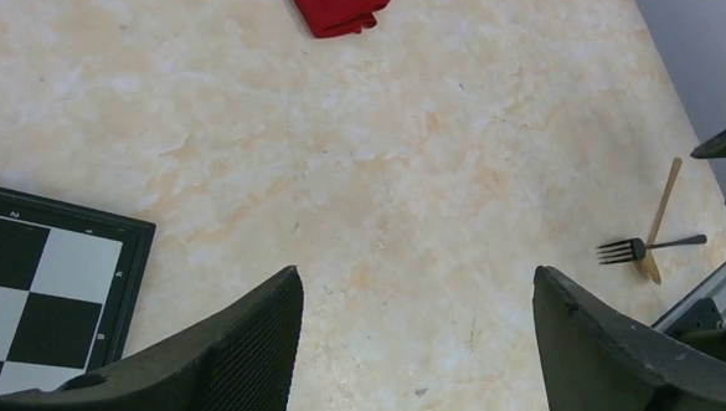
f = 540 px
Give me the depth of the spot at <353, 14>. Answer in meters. 0.452m
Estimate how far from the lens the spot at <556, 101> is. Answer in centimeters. 56.9cm
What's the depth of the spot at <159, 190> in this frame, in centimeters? 36.2cm
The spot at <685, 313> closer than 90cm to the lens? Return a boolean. true
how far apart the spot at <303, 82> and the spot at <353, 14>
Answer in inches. 3.0in
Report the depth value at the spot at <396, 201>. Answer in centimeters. 44.1cm
